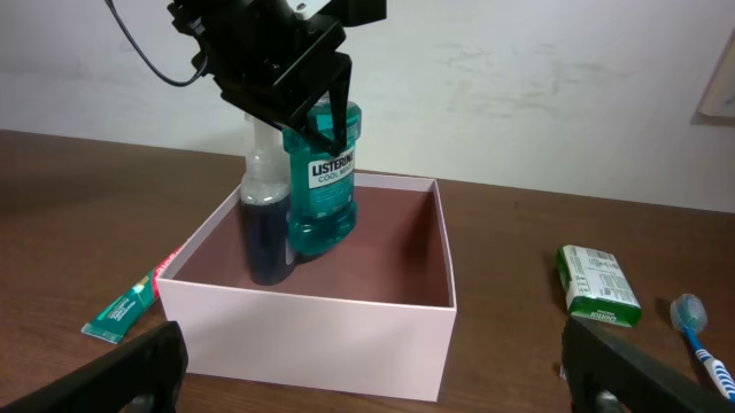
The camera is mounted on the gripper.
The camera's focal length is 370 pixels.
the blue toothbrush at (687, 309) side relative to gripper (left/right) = right
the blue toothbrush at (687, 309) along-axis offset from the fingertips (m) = 0.197
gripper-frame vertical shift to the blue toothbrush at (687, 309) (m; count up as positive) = -0.155
